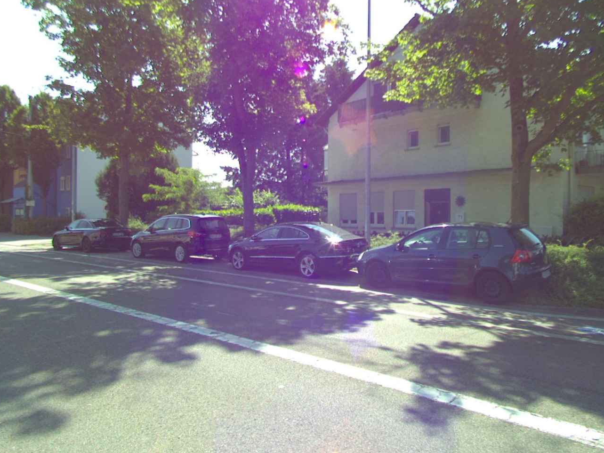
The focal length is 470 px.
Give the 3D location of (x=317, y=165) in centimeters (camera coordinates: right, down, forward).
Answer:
(136, -521, 4092)

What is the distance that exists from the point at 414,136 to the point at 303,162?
2361 cm

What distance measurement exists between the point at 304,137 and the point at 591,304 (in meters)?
31.4

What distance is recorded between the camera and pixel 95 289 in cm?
948

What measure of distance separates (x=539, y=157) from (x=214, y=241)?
1004 centimetres

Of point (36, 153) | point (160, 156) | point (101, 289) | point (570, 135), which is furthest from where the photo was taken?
point (36, 153)

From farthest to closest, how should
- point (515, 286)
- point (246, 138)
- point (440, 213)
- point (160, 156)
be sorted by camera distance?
1. point (160, 156)
2. point (440, 213)
3. point (246, 138)
4. point (515, 286)

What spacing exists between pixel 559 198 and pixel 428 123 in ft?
20.9

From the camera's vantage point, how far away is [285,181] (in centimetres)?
4014

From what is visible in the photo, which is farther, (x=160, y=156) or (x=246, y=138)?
(x=160, y=156)

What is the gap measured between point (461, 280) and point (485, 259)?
65 centimetres

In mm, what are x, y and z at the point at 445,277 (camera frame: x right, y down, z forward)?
(2878, 982, 9434)

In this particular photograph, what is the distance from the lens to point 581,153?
1751 cm

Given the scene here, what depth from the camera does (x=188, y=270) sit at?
14120 millimetres

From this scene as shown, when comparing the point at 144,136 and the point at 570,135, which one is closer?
the point at 570,135

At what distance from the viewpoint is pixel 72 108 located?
73.9 ft

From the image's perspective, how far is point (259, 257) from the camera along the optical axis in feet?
43.7

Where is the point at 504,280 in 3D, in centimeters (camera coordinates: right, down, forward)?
(374, 96, 867)

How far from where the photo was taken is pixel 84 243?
20.3 meters

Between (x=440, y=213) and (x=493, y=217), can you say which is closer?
(x=493, y=217)

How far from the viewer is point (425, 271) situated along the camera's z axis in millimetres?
9722

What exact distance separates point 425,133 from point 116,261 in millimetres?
13835

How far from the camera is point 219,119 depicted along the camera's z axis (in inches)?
682
